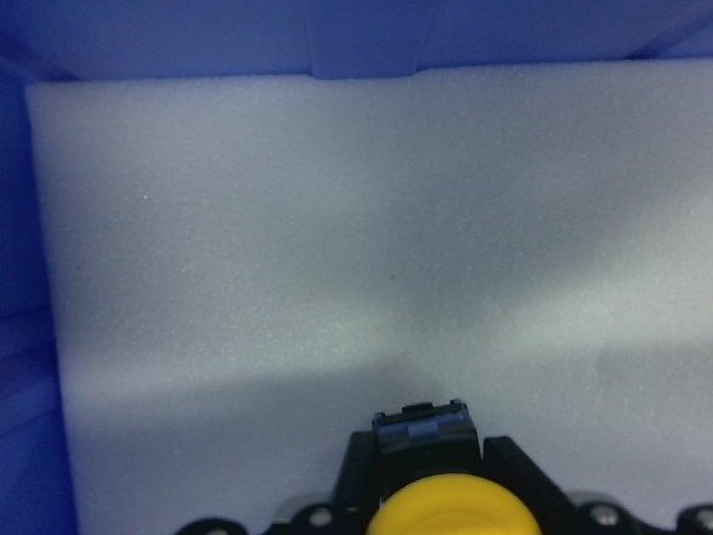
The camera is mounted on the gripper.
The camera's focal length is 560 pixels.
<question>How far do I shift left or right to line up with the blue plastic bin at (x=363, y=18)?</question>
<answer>Left by 0.019 meters</answer>
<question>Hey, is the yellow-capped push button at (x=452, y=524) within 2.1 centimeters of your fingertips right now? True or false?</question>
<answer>False</answer>
